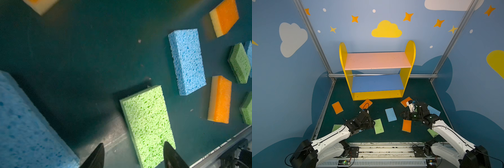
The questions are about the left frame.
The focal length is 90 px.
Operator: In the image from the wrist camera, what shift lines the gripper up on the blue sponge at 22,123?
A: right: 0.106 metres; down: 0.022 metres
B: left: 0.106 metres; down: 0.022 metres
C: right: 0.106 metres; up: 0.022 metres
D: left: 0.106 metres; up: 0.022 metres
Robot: D
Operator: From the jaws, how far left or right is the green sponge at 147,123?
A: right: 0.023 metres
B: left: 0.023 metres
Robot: A
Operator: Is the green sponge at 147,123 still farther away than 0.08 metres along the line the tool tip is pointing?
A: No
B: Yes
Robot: A
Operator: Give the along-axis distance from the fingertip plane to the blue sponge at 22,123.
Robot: 0.008 metres.
